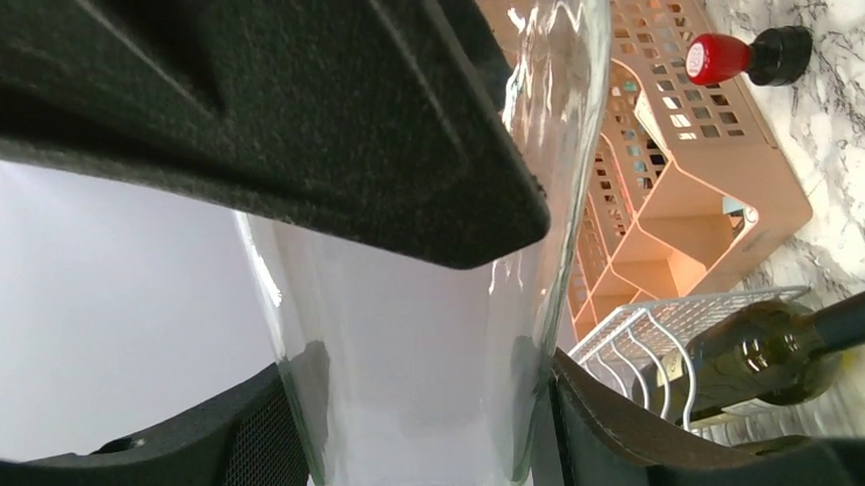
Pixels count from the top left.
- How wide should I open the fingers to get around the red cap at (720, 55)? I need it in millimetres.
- 44 millimetres
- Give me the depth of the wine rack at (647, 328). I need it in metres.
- 0.395 metres
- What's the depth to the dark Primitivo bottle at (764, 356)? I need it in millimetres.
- 339 millimetres
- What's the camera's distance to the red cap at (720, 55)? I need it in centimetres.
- 35.8 centimetres
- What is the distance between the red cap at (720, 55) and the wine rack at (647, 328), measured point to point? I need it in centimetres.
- 20.4 centimetres
